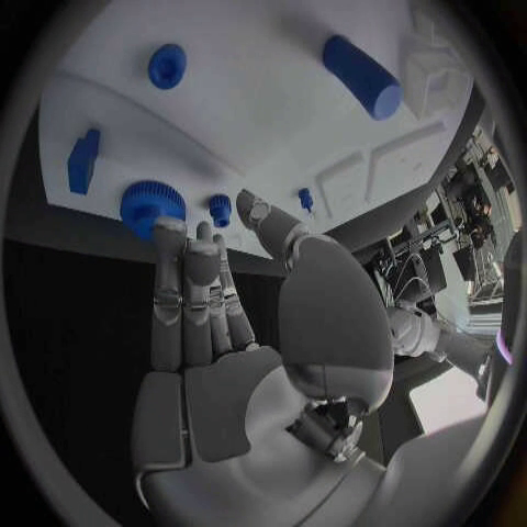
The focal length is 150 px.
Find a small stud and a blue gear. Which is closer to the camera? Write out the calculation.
Small stud: pixel (220, 208), depth ≈ 12.6 cm
Blue gear: pixel (153, 203), depth ≈ 9.9 cm
Compare the depths: 9.9 < 12.6
Closer: blue gear
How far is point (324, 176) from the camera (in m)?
0.134
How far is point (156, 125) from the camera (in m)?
0.061
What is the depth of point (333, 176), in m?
0.130
